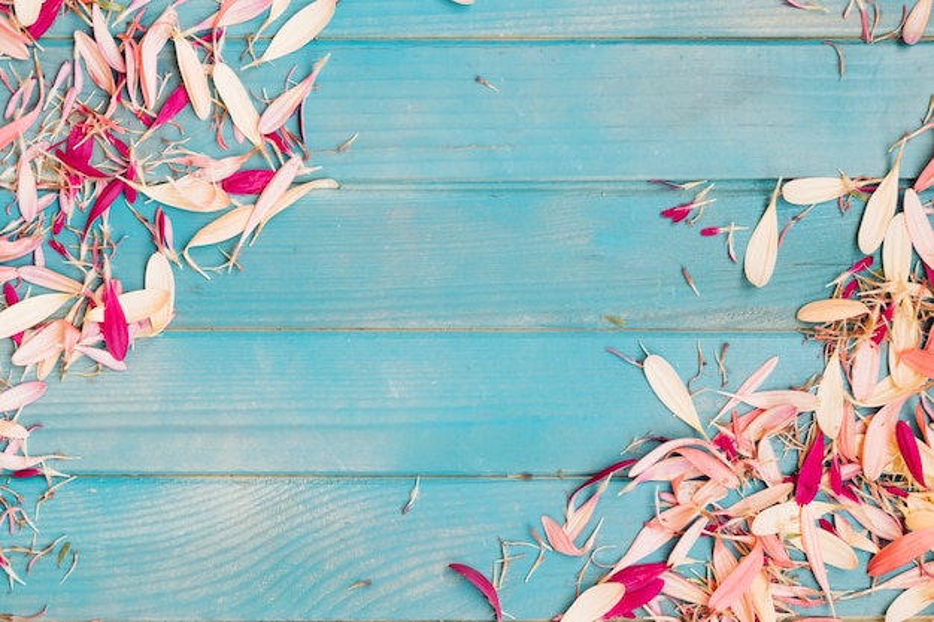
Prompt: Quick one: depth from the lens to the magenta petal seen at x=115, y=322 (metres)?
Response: It's 0.525 metres away.

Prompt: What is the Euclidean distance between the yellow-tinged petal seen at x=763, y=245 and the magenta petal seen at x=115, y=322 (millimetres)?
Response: About 278 millimetres, straight-line.

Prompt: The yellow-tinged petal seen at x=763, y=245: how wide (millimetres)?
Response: I'd say 12 millimetres.

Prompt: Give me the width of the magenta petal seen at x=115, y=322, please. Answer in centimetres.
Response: The magenta petal seen at x=115, y=322: about 1.0 centimetres.

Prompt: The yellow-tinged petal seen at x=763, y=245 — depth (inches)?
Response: About 20.9 inches.

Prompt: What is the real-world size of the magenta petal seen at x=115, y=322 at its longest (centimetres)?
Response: I'd put the magenta petal seen at x=115, y=322 at 3.4 centimetres.

